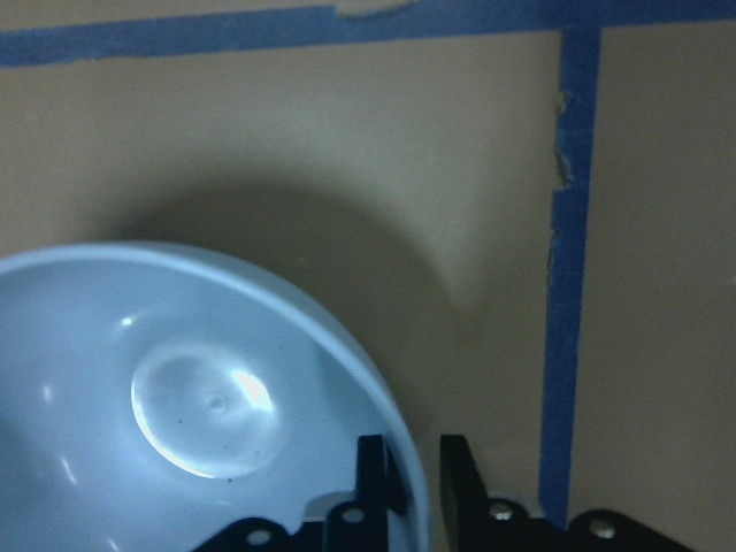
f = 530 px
1. pixel (380, 317) further from lens than pixel (250, 285)
yes
2. Checking: how far is pixel (97, 127) from pixel (706, 484)? Roughly is fine. Say it as you would aloud.
two hundred twenty-one millimetres
3. Tell me how far into the scene pixel (688, 368) sits, measured from the camera. Roughly is fine. Say it as you would aloud.
one hundred sixty-two millimetres
